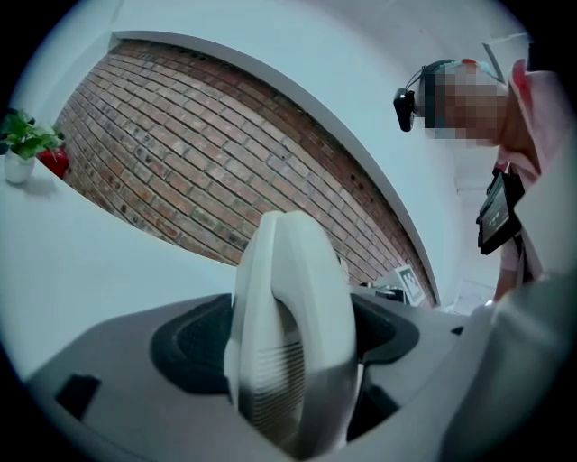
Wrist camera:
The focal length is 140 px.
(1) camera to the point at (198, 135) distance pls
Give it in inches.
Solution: 16.7 inches
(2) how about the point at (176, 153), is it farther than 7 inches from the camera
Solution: yes
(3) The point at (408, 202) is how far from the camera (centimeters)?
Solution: 63.8 centimeters
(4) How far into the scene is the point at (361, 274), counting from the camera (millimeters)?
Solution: 757 millimeters
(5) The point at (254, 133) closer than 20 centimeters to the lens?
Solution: no
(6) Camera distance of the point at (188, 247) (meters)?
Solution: 0.464 meters
